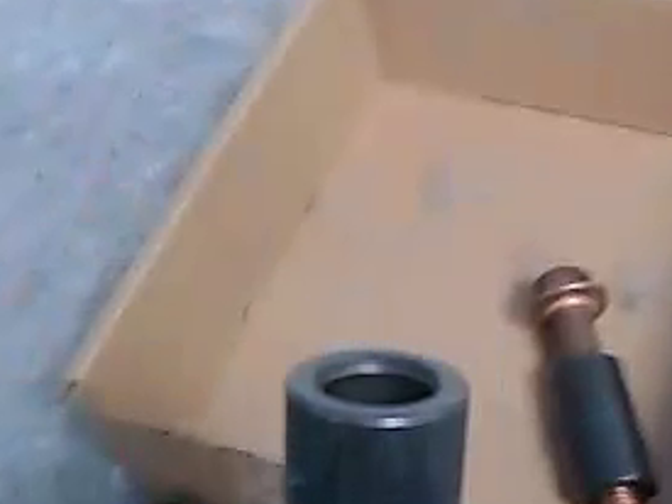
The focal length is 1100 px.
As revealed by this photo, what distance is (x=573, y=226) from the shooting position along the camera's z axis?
302 mm

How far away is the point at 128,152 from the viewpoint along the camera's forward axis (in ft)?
1.169

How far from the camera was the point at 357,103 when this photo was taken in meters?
0.338

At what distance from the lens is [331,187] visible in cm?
32.7

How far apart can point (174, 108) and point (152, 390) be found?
128mm

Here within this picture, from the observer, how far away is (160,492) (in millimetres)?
272

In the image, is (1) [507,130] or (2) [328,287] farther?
(1) [507,130]

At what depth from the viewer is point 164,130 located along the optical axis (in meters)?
0.359

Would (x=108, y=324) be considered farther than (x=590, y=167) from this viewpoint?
No

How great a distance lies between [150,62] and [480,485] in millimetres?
195

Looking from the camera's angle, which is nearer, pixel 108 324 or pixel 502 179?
pixel 108 324

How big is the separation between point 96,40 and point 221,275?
0.471ft

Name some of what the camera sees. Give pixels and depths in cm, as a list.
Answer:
- dark sleeve [379,419]: 10.2 cm

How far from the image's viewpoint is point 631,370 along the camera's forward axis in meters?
0.270

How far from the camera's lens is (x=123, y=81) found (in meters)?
0.377

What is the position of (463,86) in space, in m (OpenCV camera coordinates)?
(0.038, -0.050, 0.336)

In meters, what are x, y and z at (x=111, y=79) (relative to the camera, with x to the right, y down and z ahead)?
(-0.074, -0.056, 0.379)
